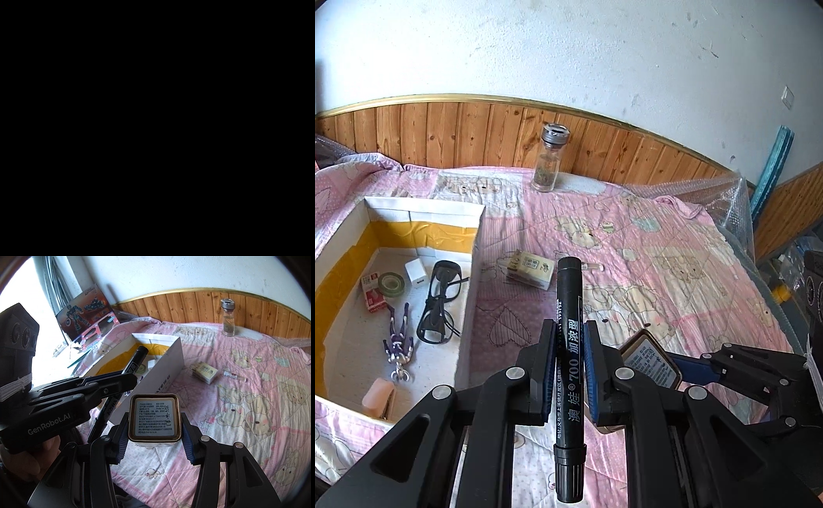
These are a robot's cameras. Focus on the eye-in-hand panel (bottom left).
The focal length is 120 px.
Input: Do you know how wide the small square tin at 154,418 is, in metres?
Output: 0.047 metres.
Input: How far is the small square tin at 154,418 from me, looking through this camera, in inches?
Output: 4.1 inches.
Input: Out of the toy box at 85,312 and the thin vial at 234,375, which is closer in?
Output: The thin vial.
